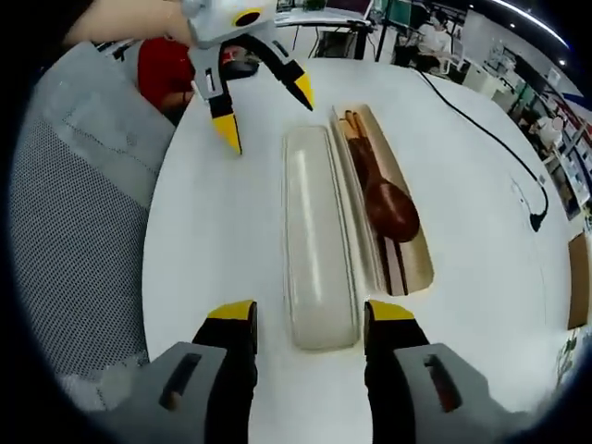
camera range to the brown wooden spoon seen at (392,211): 13.1 cm
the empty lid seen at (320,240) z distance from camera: 16.5 cm
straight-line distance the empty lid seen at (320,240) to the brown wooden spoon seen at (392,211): 6.5 cm
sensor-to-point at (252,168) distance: 20.2 cm
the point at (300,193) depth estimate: 18.6 cm
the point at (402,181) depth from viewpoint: 16.5 cm
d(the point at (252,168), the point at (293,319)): 15.4 cm
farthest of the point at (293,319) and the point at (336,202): the point at (336,202)
